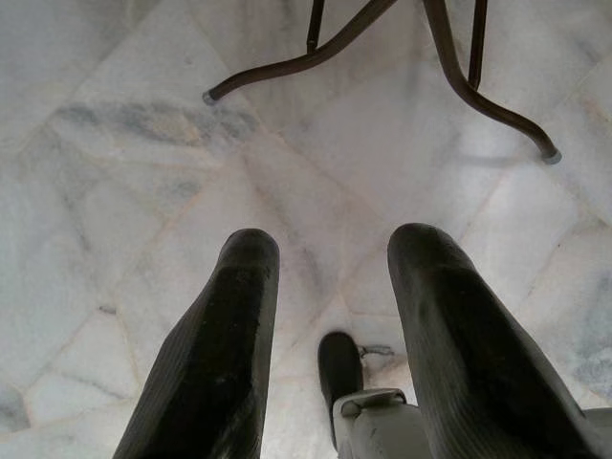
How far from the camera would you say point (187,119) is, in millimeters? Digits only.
727
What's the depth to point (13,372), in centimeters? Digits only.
67.4
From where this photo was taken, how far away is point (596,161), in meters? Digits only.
0.697
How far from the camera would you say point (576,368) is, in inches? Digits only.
25.7
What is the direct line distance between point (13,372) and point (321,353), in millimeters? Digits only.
538
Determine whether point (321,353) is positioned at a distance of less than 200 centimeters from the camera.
Yes
